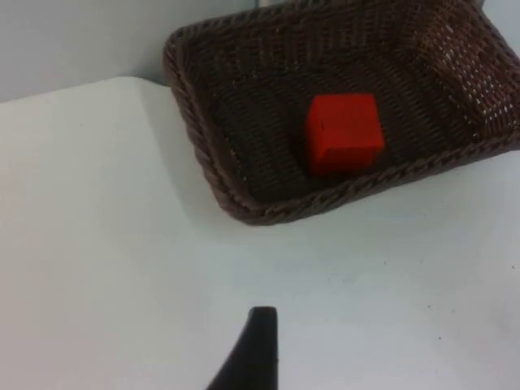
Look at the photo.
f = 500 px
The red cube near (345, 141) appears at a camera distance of 15.2 in.
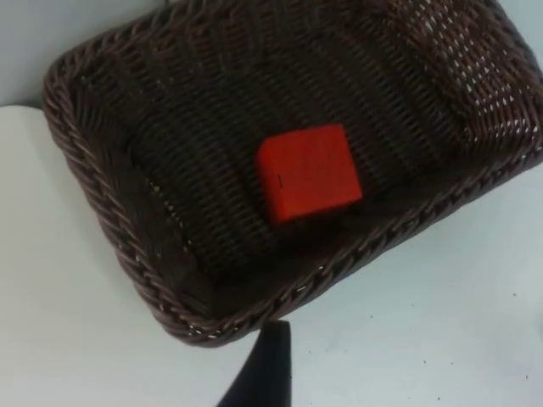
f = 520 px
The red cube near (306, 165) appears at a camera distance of 12.3 in.
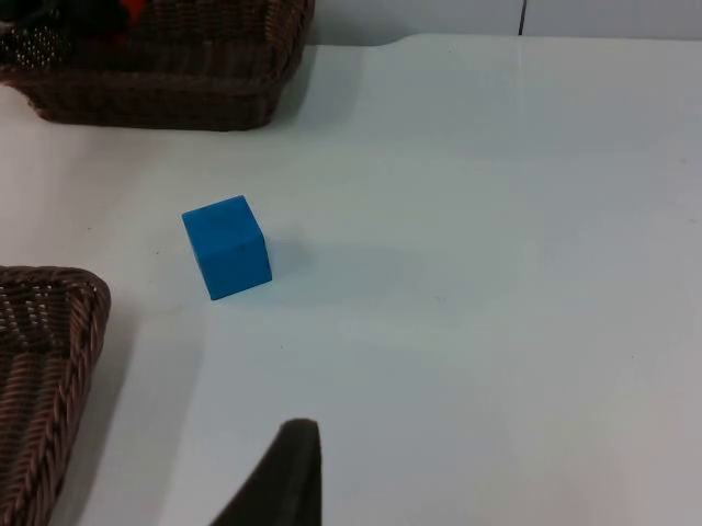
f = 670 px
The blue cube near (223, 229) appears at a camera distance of 19.0 in.
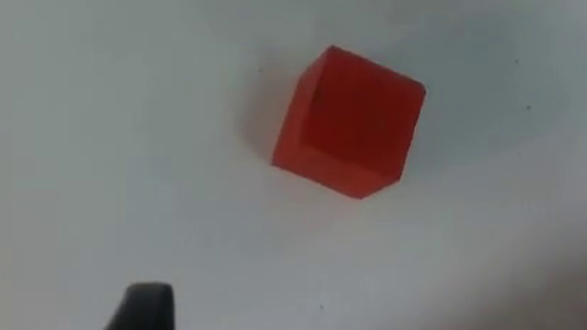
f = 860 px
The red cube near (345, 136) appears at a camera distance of 15.1 in.
